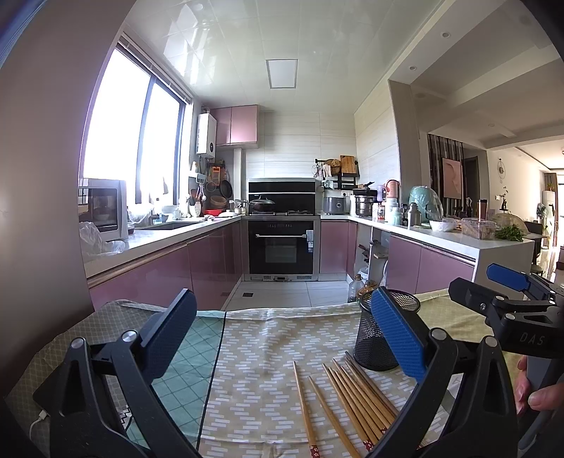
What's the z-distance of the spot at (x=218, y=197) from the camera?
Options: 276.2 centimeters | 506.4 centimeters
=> 276.2 centimeters
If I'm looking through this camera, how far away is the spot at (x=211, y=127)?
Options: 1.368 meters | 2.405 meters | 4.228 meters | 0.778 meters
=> 2.405 meters
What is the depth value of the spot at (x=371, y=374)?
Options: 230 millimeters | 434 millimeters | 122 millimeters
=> 230 millimeters
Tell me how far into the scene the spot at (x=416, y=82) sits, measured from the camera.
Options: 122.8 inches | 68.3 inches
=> 68.3 inches
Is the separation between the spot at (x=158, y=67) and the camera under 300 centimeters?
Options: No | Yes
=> Yes
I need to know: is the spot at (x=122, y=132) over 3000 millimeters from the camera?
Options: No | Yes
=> No
